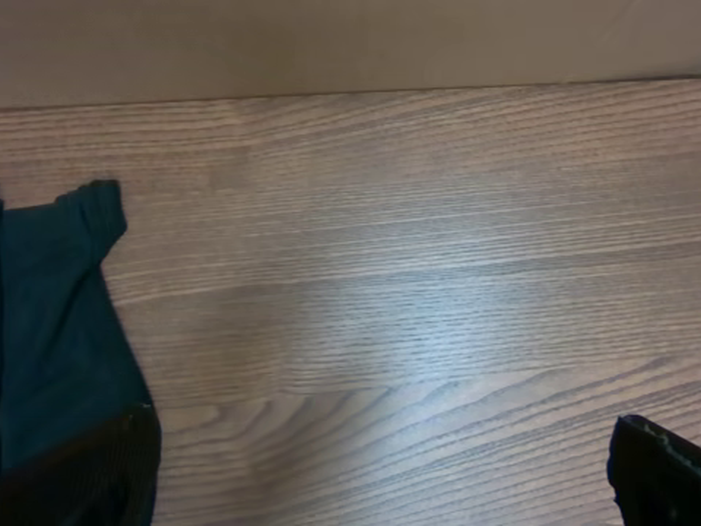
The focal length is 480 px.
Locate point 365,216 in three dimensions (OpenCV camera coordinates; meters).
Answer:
(0.013, -0.038, 0.398)

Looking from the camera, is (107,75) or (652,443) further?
(107,75)

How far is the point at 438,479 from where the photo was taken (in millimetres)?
359

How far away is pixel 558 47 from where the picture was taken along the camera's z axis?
365mm

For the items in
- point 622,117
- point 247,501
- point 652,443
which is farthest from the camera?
point 622,117

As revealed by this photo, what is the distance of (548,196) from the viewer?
0.40 m

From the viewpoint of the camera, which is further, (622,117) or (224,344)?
(622,117)

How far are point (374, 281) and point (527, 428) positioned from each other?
0.556 ft

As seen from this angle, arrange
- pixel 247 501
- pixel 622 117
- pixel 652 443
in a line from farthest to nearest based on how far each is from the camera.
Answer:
pixel 622 117
pixel 247 501
pixel 652 443

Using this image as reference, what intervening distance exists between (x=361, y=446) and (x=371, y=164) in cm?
22.9

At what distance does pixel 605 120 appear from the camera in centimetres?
41.8

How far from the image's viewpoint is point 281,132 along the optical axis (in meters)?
0.41

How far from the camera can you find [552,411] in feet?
1.21

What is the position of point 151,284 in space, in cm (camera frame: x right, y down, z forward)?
(-15.6, 1.7, 38.6)

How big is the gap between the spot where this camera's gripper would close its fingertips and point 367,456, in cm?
29.0

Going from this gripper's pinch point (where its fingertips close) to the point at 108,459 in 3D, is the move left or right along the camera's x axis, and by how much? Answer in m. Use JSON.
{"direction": "left", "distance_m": 0.047}

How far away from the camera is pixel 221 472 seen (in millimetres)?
359

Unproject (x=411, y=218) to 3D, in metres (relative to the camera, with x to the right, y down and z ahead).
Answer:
(0.052, -0.037, 0.398)

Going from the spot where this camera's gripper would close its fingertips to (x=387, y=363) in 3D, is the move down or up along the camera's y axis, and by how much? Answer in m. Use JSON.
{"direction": "down", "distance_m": 0.045}

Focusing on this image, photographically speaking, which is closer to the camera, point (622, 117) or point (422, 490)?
point (422, 490)

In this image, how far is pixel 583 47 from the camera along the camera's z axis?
0.37 metres

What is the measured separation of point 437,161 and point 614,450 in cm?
34.2

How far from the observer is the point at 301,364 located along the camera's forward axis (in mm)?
375

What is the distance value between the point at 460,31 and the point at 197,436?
0.35 m

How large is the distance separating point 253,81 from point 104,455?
35.6 centimetres

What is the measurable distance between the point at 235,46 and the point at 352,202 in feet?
0.47

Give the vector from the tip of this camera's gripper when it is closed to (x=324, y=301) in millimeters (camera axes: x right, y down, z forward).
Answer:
(-26, -3, 289)
